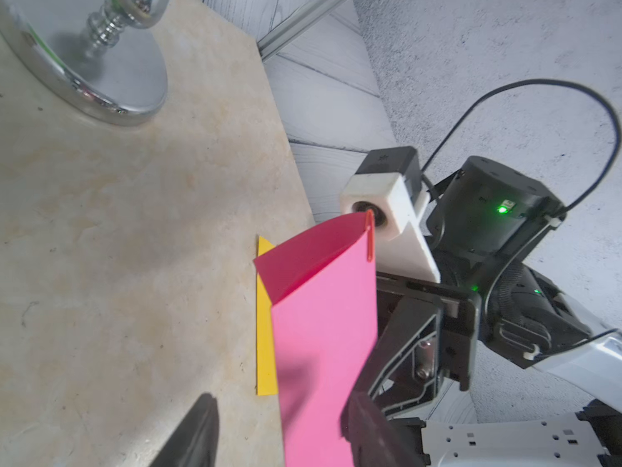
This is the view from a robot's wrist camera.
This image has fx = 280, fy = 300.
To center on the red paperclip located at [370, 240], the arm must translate right.
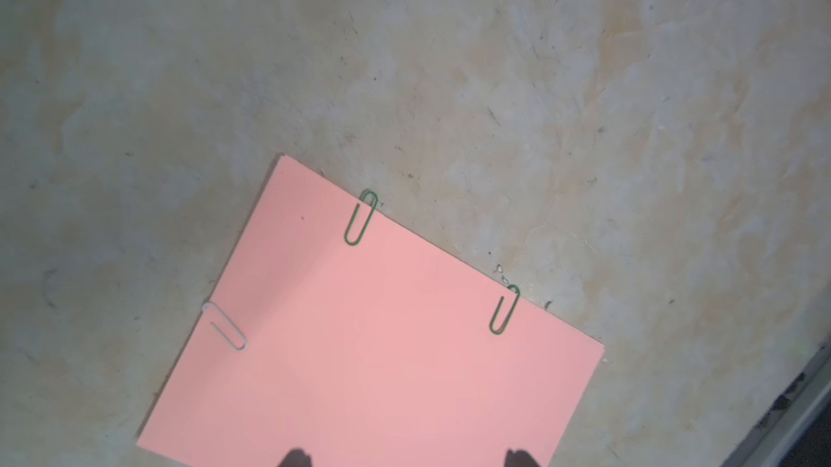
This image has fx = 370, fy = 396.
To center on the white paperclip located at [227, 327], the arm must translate left.
